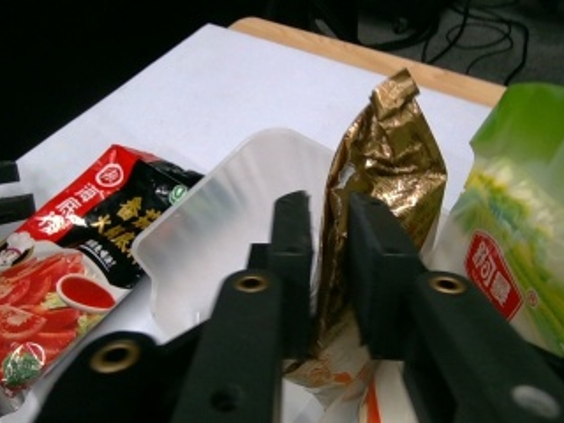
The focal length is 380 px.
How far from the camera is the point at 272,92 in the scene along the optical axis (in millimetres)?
429

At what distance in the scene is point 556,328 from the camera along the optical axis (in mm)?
89

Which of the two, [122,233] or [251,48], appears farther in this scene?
[251,48]

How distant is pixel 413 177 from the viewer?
114 millimetres

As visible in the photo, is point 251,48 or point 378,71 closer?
point 378,71

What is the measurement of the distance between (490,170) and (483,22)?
1688 millimetres

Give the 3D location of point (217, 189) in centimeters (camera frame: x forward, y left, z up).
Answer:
(26.0, 4.3, 1.5)

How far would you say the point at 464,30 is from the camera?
1478 millimetres

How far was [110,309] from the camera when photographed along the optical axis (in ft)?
0.939

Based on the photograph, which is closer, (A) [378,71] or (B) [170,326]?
(B) [170,326]

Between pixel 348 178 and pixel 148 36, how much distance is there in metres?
1.141

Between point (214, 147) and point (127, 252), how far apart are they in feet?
0.471

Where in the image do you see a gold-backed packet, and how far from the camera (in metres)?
[388, 166], 0.114 metres

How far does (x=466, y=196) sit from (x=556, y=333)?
7.9cm

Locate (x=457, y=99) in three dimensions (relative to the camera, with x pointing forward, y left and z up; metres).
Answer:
(0.359, -0.167, 0.107)

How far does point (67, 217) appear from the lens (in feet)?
1.126

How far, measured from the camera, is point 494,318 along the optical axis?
0.196 ft

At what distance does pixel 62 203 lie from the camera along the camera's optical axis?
35.0 centimetres
